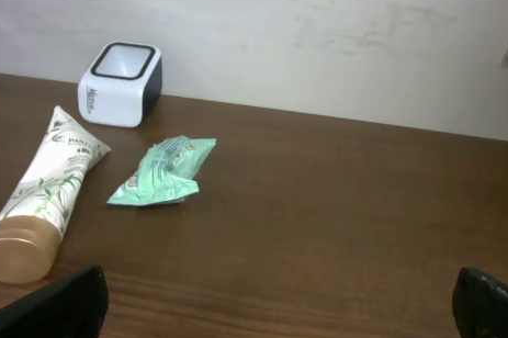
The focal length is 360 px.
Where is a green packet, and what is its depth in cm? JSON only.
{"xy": [161, 183], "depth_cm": 35.0}
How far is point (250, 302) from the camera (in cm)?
28.4
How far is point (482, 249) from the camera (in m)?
0.370
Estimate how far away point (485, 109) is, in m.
0.599
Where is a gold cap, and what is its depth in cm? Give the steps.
Location: (17, 252)
Edges: (3, 281), (35, 217)
Apparent size = √((35 - 3)² + (281 - 217)²) = 72 px
True size ≈ 5.6 cm
Depth = focal length · true size / apparent size = 360 · 5.6 / 72 = 28.0 cm
